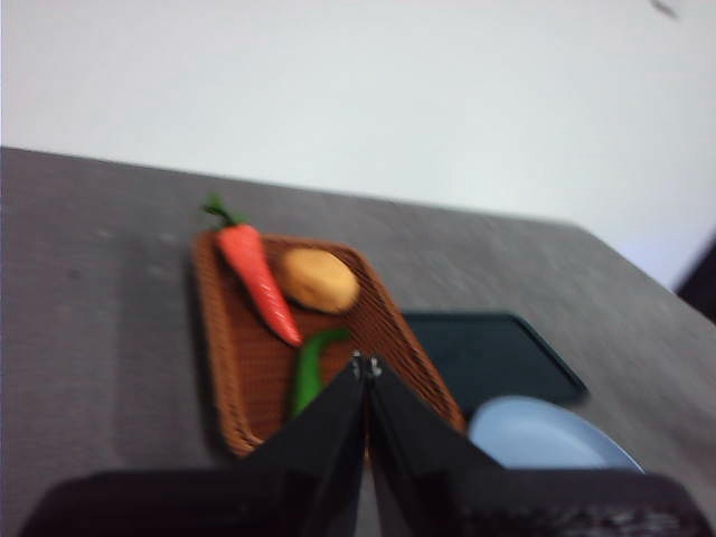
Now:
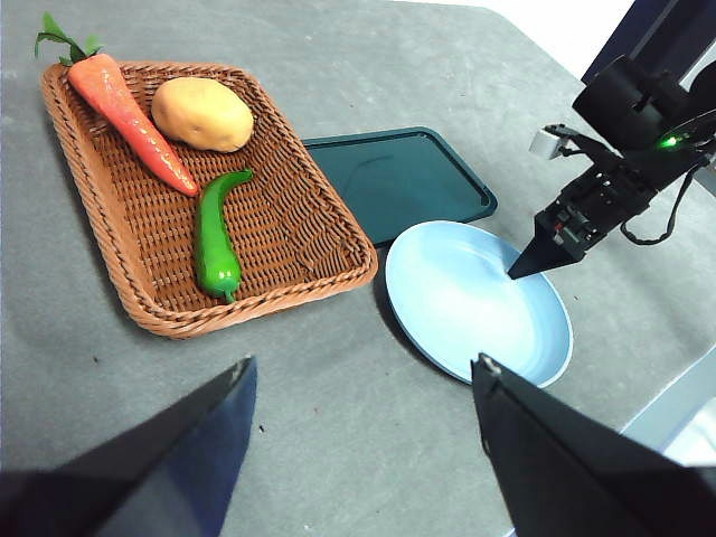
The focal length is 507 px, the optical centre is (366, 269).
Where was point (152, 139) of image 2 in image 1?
[272, 294]
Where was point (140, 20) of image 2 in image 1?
[274, 209]
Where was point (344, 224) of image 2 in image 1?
[432, 386]
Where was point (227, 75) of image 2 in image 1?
[342, 252]
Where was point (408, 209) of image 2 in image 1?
[496, 388]
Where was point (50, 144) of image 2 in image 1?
[186, 293]
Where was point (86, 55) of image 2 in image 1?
[235, 224]
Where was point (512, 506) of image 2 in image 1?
on the gripper
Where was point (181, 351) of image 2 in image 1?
hidden
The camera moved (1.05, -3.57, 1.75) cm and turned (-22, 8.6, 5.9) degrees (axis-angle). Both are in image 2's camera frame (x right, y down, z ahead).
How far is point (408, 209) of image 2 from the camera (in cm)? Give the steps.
Match in image 1: (496, 388)
Lens distortion: small
With the camera's turn undone = (496, 388) rotated by (22, -8.6, -5.9) degrees = (417, 180)
Shift in y = 180 - 209 = -29 px
Pixels from centre = 180 - 269 = -89 px
Depth = (focal length * move down - pixels from centre * move ahead) / shift = (507 * (-3.57) - (-89) * 1.75) / (-29) = (-1809.99 - (-155.75)) / (-29) = -1654.24 / (-29) = 57.0 cm
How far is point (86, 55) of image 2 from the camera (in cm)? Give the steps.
Match in image 1: (235, 224)
Lens distortion: small
With the camera's turn undone = (235, 224) rotated by (22, -8.6, -5.9) degrees = (112, 22)
Shift in y = 22 - 55 = -33 px
Pixels from centre = 22 - 269 = -247 px
Depth = (focal length * move down - pixels from centre * move ahead) / shift = (507 * (-3.57) - (-247) * 1.75) / (-33) = (-1809.99 - (-432.25)) / (-33) = -1377.74 / (-33) = 41.7 cm
